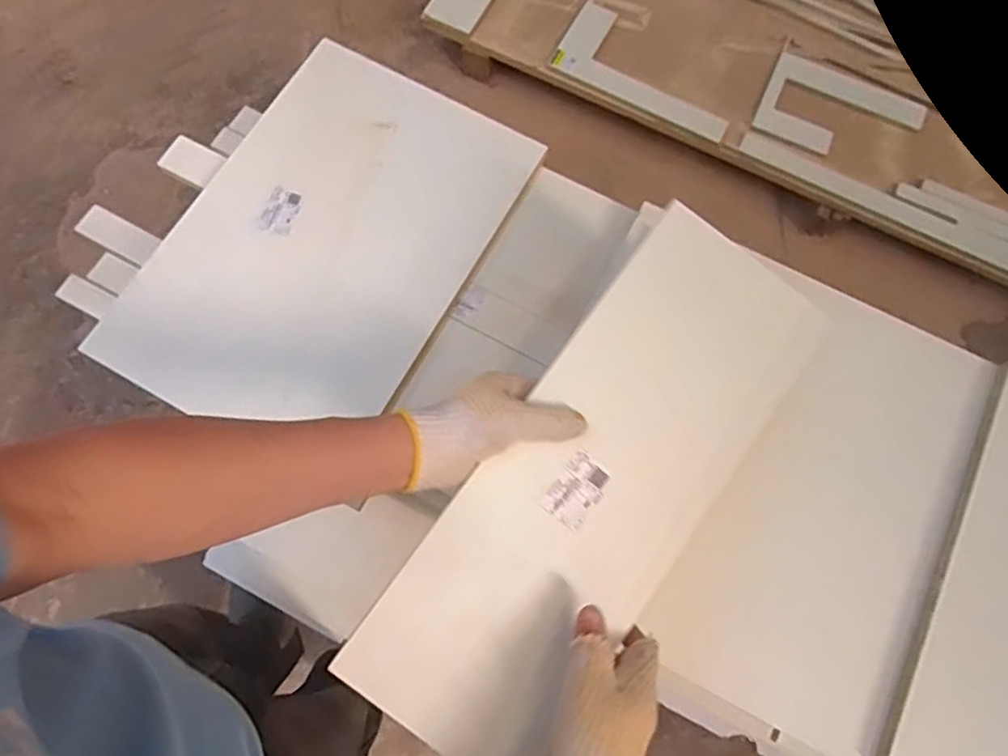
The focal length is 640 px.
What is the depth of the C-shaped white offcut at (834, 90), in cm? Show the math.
Endpoints: (773, 67), (922, 127)
Actual size ~ 39.4 cm
Size in the image = sqrt((922 - 773)**2 + (127 - 67)**2) = 161 px
Distance from the camera = focal length * actual size / size in the image = 640 * 39.4 / 161 = 156.6 cm
